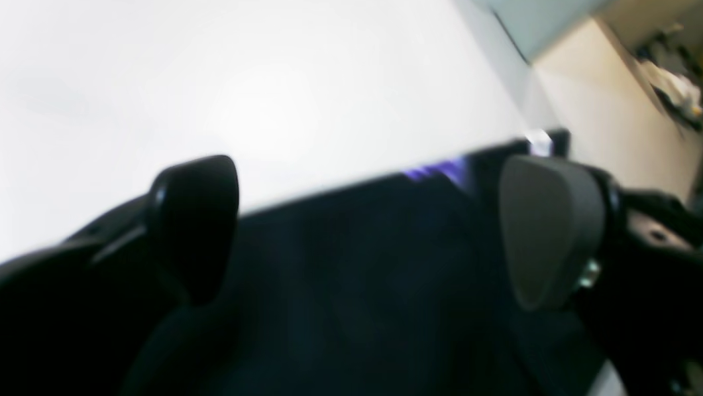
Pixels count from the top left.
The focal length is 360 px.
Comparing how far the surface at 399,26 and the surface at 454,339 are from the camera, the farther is the surface at 399,26.
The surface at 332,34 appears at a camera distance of 28.0 centimetres.
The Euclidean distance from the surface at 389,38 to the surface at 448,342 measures 25.2 centimetres.
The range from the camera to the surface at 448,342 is 20.1 centimetres.
